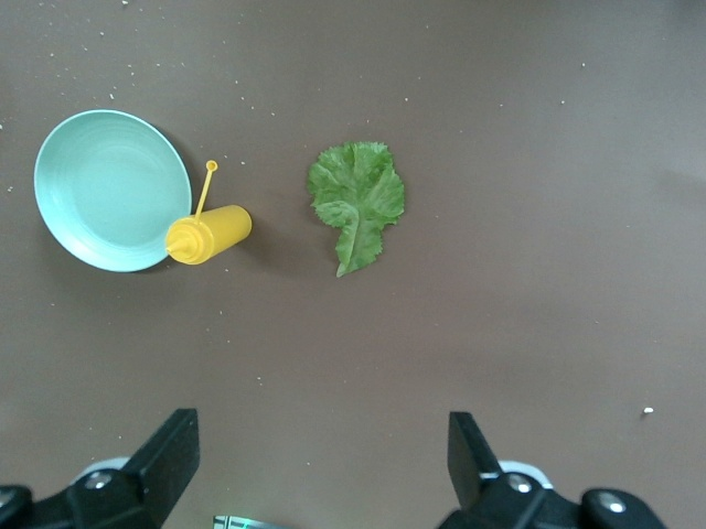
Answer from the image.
If the image is turned a quarter turn counterclockwise, does the yellow squeeze bottle @ x=200, y=236 end up lower or higher than the leaf @ x=354, y=184?
1: higher
2: lower
Answer:
2
Is the statement 'the yellow squeeze bottle @ x=200, y=236 is to the left of the gripper, as the camera sees it' true or false?
1: true
2: false
Answer:
1
